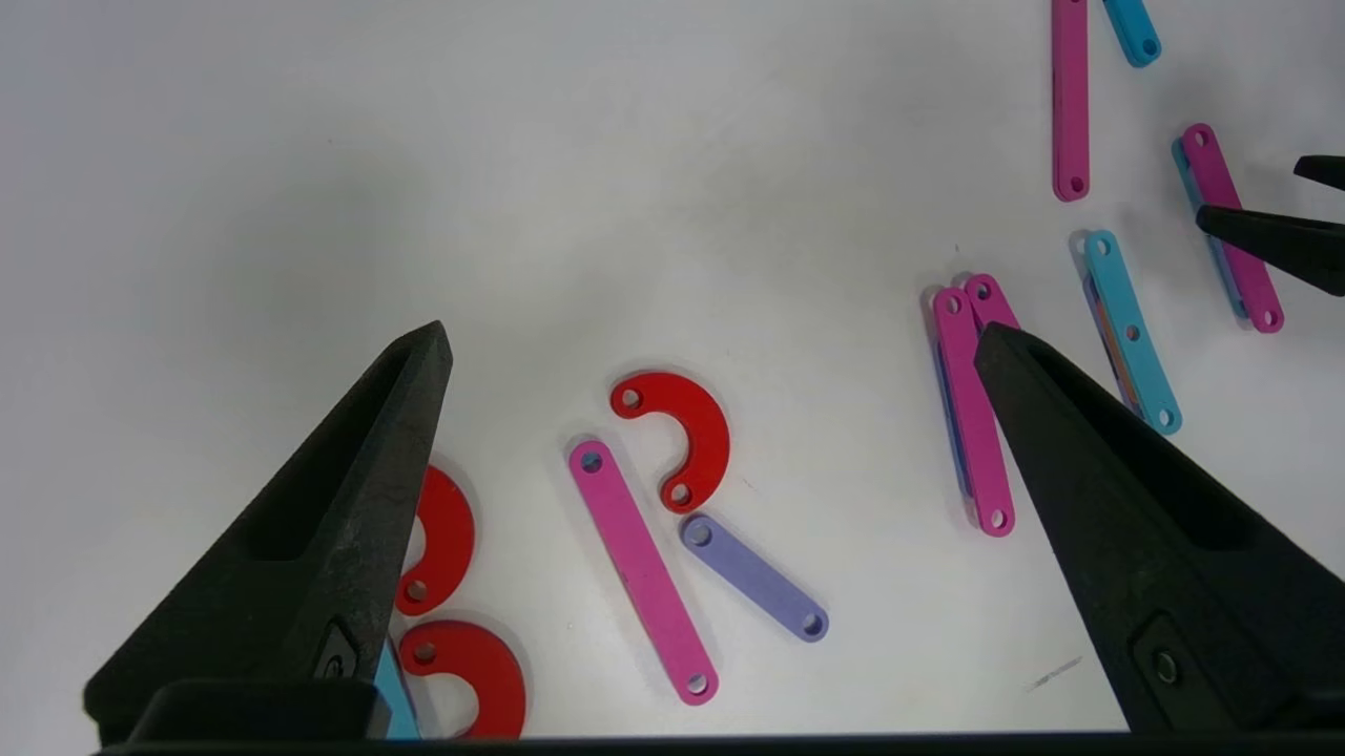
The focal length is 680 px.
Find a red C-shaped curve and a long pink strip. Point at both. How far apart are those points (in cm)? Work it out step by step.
Red C-shaped curve: at (652, 392), depth: about 32.1 cm
Long pink strip: at (954, 318), depth: about 34.9 cm
Gap across the image: about 16.0 cm
Depth gap = 34.9 - 32.1 = 2.8 cm
Total distance = sqrt(gap across the image^2 + depth gap^2) = sqrt(16.0^2 + 2.8^2) = 16.2 cm
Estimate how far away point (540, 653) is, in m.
0.305
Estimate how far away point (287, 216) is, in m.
0.299
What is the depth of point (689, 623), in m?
0.310
